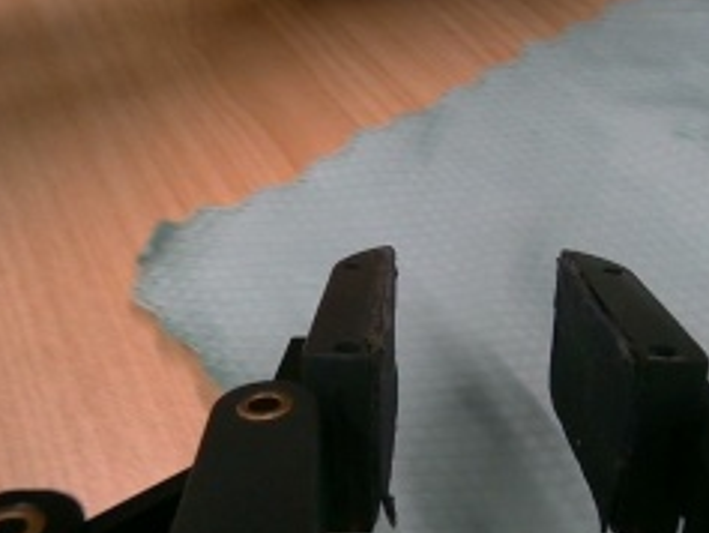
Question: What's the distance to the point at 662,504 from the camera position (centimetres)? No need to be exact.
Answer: ~7 centimetres

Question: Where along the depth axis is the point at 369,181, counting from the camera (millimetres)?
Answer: ~158 millimetres

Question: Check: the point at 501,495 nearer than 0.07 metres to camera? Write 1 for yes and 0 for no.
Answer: 0

